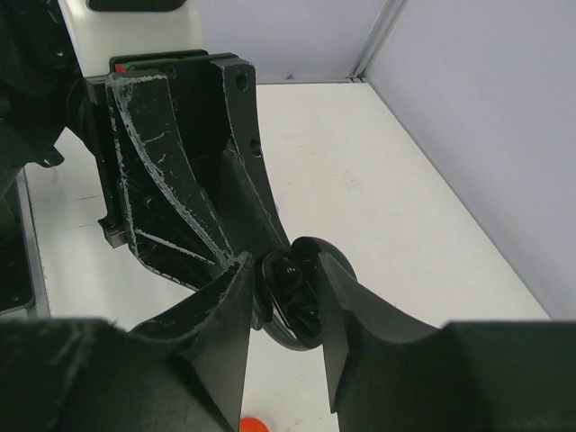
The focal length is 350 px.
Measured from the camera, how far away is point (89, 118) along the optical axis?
0.157 m

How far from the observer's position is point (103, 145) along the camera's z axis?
0.526 ft

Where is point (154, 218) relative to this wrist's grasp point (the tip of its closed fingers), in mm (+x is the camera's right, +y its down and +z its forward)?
(-67, -18, 29)

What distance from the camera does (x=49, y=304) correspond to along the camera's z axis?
364mm

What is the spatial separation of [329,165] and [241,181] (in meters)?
0.473

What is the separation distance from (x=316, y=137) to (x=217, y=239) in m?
0.535

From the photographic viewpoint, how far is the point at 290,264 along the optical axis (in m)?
0.159

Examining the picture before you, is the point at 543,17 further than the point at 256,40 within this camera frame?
No

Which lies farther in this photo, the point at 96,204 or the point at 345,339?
the point at 96,204

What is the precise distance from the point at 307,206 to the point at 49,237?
1.137 feet

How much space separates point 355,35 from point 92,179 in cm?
65.3

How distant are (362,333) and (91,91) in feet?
0.471

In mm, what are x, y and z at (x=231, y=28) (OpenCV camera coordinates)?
(-109, -358, 655)

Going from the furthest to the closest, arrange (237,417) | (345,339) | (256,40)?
1. (256,40)
2. (237,417)
3. (345,339)

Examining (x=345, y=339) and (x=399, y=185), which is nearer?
(x=345, y=339)

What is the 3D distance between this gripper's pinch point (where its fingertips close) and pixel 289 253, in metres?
0.016

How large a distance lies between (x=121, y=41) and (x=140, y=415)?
0.495 feet

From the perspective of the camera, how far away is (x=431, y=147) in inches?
30.23

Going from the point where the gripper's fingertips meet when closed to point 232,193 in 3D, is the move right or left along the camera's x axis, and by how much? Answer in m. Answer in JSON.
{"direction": "left", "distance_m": 0.028}

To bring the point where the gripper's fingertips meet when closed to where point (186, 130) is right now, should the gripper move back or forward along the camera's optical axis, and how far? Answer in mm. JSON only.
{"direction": "forward", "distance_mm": 24}

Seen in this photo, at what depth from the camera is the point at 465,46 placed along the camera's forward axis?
0.661 m

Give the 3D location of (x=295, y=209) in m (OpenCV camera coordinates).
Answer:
(0.010, -0.014, 0.547)

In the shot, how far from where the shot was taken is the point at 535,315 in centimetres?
59.9

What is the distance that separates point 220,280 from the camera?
0.356ft

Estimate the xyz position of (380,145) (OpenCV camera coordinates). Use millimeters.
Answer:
(187, -150, 719)

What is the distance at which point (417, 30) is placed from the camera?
2.421 ft

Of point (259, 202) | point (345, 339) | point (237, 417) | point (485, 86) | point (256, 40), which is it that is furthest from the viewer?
point (256, 40)
